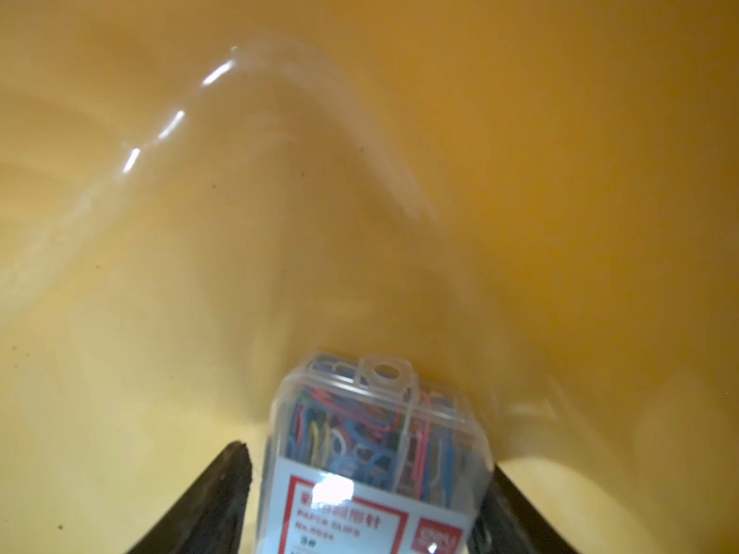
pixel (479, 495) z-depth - 7.0 centimeters
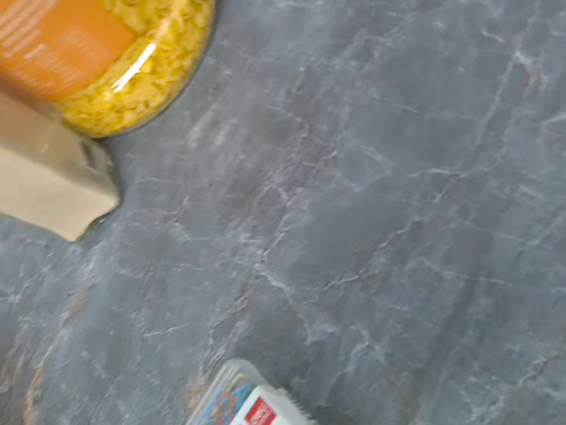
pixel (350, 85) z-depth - 24.1 centimeters
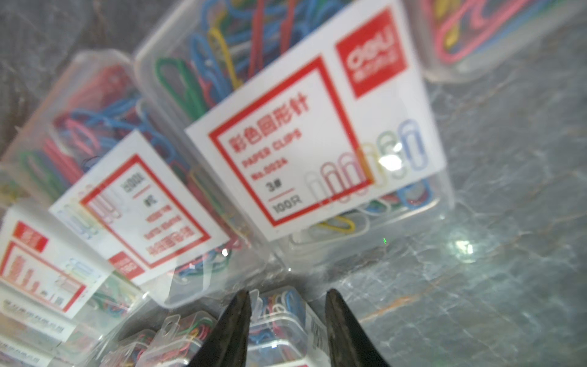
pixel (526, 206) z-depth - 7.5 centimeters
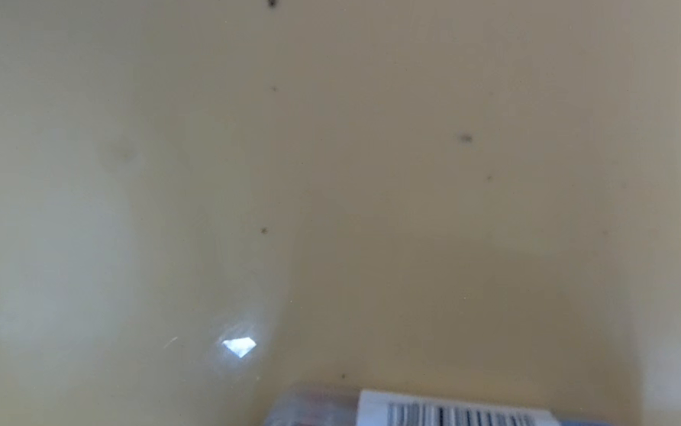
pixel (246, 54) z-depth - 8.8 centimeters
